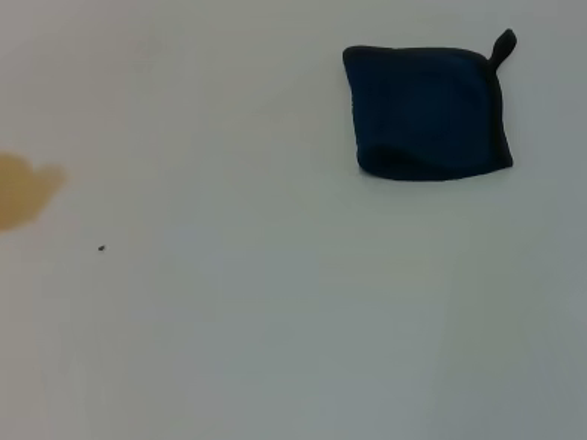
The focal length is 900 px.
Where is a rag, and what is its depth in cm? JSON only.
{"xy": [429, 111], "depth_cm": 63.1}
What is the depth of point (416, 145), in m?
0.61
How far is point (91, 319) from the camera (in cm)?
55.2
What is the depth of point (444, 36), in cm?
68.7
